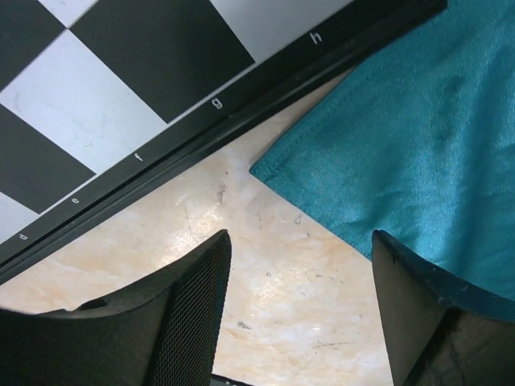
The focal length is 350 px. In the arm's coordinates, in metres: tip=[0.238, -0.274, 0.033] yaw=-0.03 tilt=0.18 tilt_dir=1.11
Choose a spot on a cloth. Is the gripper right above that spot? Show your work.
Cloth: pixel (462, 150)
Going straight down, the gripper lands at: (297, 208)
Offset right in the image ≈ 0.069 m
Offset up in the image ≈ 0.031 m
Image right, in the arm's axes = (cos(yaw), sin(yaw)) = (cos(-0.03), sin(-0.03)) = (1.000, -0.030)
Image up, in the arm's axes = (-sin(yaw), cos(yaw)) = (0.030, 1.000)
Move = offset right × image right + offset up × image up = 0.069 × (1.000, -0.030) + 0.031 × (0.030, 1.000) = (0.070, 0.029) m
Target = tip + move = (0.238, -0.274) + (0.070, 0.029) = (0.308, -0.245) m
Distance to move = √(0.070² + 0.029²) = 0.076 m
Lined up (within 0.02 m)? 0.076 ≥ 0.02, so no
